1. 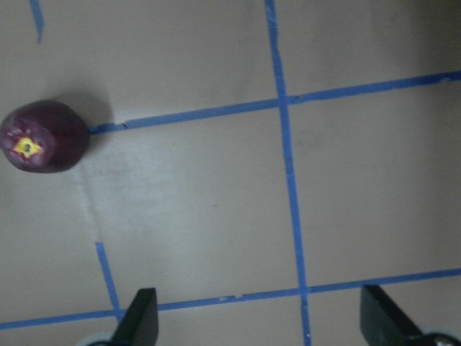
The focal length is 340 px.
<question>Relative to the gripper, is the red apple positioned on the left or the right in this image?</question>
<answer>Left</answer>
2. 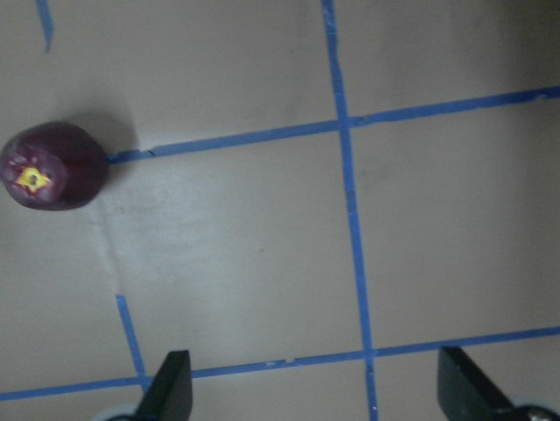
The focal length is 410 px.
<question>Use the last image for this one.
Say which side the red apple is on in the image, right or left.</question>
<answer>Left</answer>
